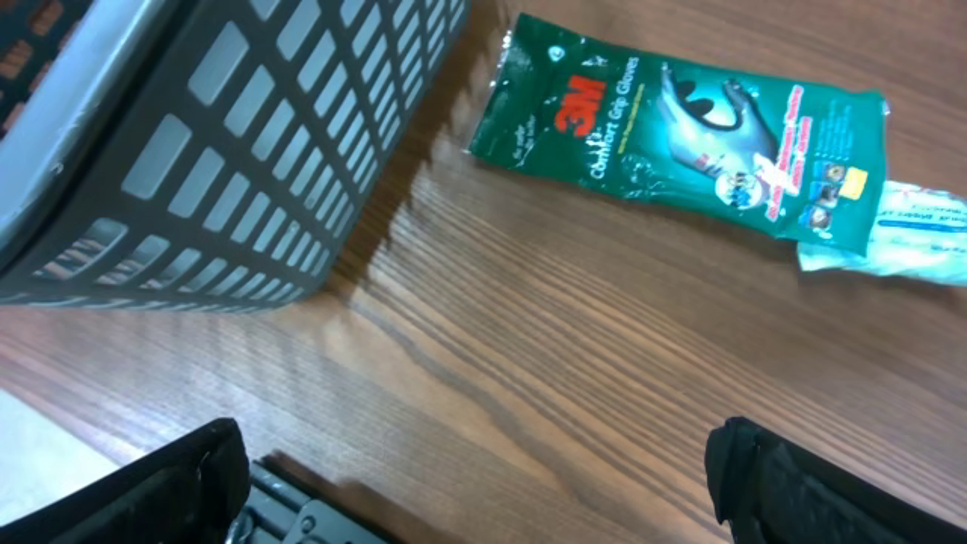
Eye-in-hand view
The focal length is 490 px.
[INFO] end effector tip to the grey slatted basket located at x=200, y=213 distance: 15.2cm
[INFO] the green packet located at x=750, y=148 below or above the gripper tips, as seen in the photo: above
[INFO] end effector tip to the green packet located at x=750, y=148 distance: 36.0cm
